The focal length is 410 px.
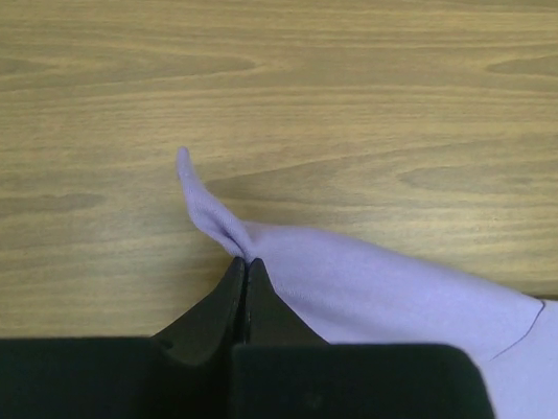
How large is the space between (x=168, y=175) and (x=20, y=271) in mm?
95

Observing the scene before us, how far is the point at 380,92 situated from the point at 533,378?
19.8 centimetres

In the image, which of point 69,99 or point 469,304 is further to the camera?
point 469,304

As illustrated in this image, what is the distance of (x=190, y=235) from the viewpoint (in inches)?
9.06

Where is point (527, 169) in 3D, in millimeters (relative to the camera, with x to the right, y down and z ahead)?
(158, -25, 264)

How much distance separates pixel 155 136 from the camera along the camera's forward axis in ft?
0.753

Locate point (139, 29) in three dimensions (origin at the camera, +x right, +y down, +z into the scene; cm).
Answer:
(-8.0, -10.3, 23.1)

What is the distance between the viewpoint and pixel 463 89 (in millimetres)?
260

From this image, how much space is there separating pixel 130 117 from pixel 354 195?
137 mm

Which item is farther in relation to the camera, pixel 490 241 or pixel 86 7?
pixel 490 241

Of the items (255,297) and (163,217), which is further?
(163,217)

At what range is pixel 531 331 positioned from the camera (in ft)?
0.826

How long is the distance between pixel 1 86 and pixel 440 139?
0.840 ft

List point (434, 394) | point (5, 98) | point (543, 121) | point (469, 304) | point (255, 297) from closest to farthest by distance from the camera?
point (434, 394)
point (255, 297)
point (5, 98)
point (469, 304)
point (543, 121)

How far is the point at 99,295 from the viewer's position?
221mm

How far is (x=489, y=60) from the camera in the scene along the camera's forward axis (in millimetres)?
264

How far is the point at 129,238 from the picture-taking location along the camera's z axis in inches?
8.84

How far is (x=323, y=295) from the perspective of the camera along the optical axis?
0.228 m

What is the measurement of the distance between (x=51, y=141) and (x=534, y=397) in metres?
0.321

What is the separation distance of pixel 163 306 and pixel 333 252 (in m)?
0.100

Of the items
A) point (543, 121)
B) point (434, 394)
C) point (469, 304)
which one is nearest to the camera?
point (434, 394)

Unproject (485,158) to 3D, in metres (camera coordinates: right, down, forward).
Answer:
(0.129, -0.032, 0.260)

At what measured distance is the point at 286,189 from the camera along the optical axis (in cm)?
24.0
